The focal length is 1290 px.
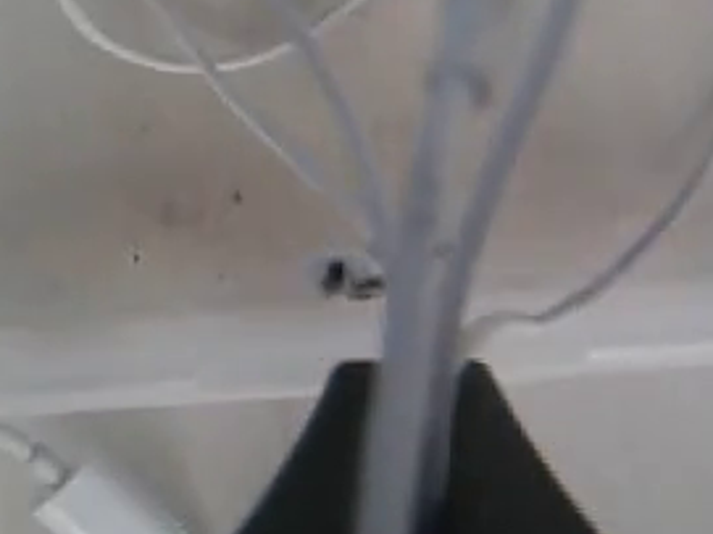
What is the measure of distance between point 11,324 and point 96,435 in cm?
1.7

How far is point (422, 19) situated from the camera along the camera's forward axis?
15.9 centimetres

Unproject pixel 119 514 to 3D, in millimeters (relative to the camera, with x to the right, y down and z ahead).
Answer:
(-30, 31, 171)

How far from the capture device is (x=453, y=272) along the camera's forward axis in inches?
6.51

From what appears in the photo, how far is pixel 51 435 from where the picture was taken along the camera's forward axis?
16.9cm

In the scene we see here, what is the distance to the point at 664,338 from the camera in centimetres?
16.8

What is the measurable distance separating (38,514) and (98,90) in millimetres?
54

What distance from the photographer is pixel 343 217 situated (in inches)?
6.44

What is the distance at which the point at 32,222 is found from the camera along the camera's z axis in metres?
0.16

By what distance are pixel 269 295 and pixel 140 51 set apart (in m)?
0.04

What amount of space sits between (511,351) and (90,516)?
0.06m

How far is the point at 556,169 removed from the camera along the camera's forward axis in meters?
0.16

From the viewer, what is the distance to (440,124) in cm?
16.1

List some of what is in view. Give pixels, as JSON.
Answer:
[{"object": "thin white earphone cable", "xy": [464, 43]}]

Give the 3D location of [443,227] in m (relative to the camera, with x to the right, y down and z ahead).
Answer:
(0.011, -0.005, 0.164)
